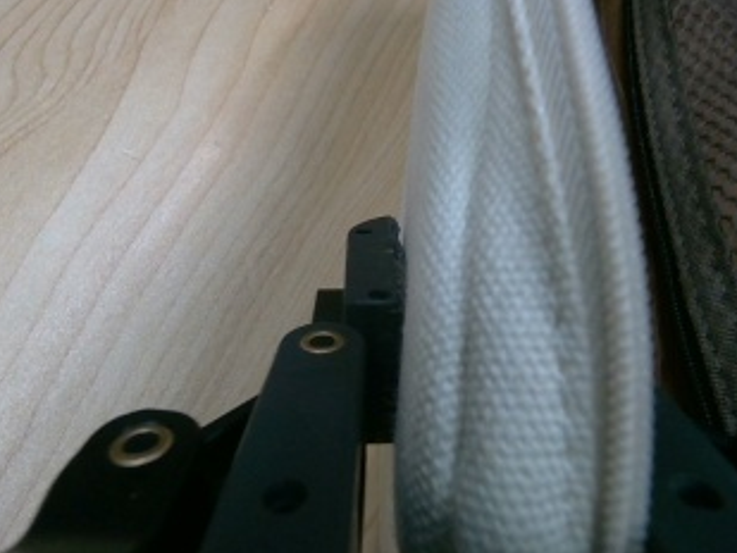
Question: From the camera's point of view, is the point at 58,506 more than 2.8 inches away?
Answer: No

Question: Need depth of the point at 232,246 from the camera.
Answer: 5.8 inches

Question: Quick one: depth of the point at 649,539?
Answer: 2.0 inches

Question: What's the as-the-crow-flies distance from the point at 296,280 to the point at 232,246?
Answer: 0.8 inches

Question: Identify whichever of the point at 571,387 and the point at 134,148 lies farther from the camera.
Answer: The point at 134,148

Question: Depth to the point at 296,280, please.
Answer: 5.8 inches

